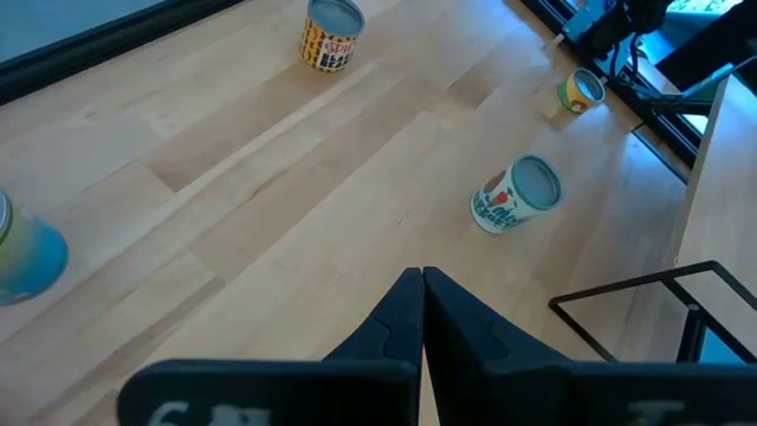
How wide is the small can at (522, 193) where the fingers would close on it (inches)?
2.3 inches
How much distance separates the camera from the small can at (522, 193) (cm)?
39.9 centimetres
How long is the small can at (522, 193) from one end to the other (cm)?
10.3 centimetres
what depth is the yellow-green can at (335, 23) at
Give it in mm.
419 millimetres
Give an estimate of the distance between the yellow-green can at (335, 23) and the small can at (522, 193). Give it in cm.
27.4 centimetres
